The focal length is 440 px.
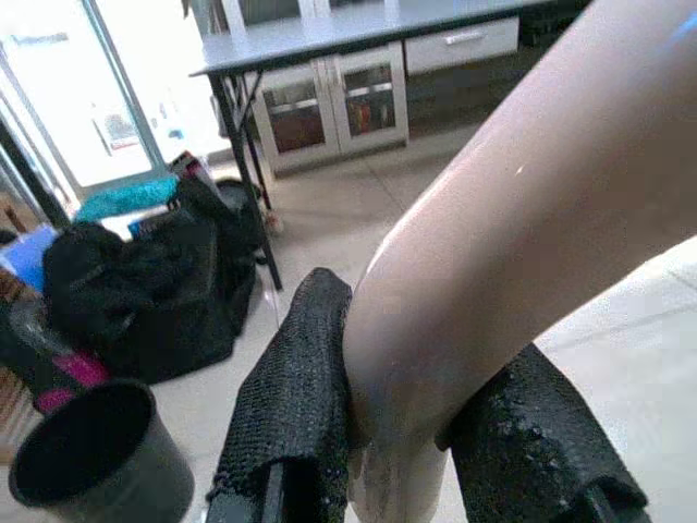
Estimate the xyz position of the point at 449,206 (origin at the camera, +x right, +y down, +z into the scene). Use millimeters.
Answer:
(13, -7, 57)

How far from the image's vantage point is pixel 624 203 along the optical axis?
0.064 metres

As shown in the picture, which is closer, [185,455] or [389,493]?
[389,493]

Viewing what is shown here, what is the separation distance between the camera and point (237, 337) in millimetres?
1263

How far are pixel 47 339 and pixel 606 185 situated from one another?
4.156ft

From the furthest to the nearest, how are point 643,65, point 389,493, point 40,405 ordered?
point 40,405 → point 389,493 → point 643,65

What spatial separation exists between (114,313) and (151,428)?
32.9 centimetres

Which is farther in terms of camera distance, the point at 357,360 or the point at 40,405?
the point at 40,405

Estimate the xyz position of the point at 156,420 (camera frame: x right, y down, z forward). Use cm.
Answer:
(-36.2, 30.5, 82.6)

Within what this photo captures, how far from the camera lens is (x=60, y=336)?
3.507 ft

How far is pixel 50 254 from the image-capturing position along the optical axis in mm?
1118

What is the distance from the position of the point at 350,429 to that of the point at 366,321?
0.065 feet

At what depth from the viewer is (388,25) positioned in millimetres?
1054

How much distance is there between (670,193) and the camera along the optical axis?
0.208 feet

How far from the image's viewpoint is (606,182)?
0.062 meters

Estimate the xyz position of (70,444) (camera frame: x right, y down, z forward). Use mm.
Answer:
(-554, 370, 873)

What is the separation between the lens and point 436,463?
79 mm

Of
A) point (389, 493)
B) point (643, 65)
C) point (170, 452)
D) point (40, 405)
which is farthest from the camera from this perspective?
point (40, 405)

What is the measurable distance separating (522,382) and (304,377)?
0.098ft

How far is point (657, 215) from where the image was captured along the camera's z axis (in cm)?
6.5

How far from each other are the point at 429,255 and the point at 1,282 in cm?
132.1

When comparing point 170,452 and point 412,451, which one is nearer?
point 412,451
